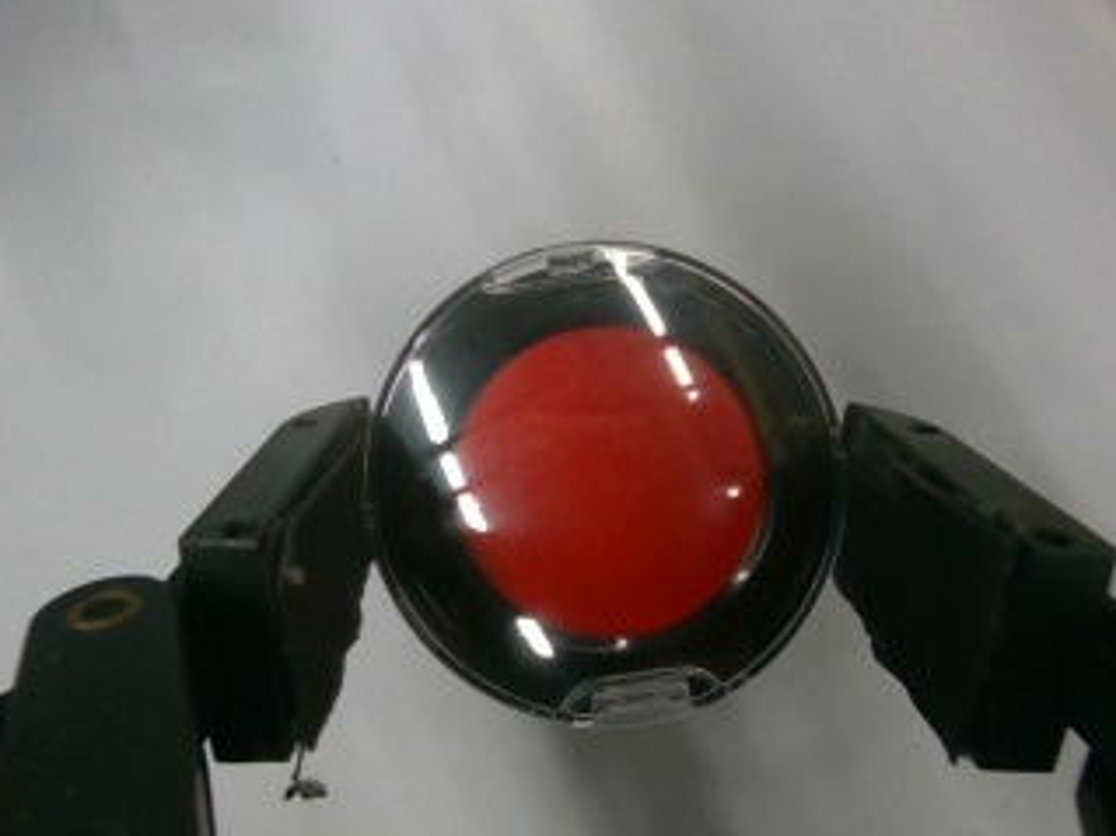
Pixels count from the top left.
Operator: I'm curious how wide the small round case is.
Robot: Just about 51 millimetres.
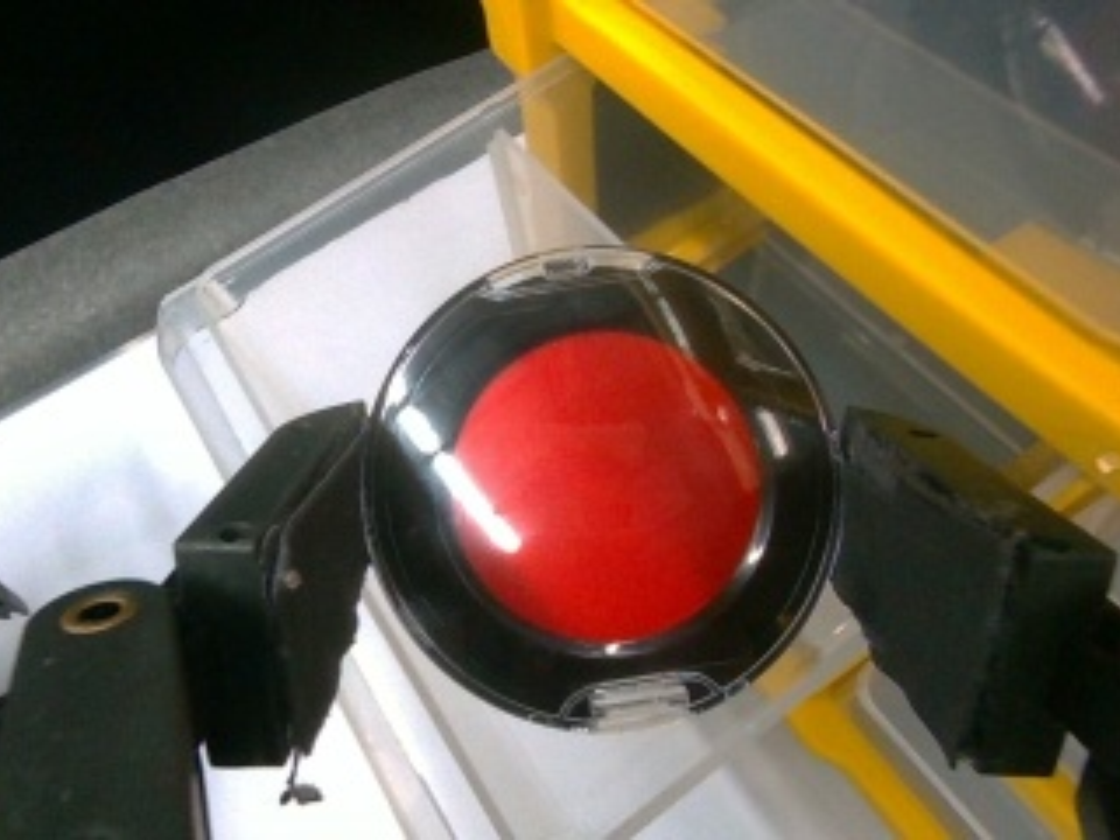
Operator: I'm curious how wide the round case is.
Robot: Just about 52 millimetres.
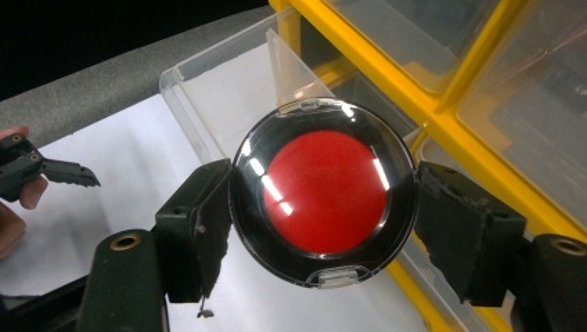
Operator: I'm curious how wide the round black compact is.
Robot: Just about 52 millimetres.
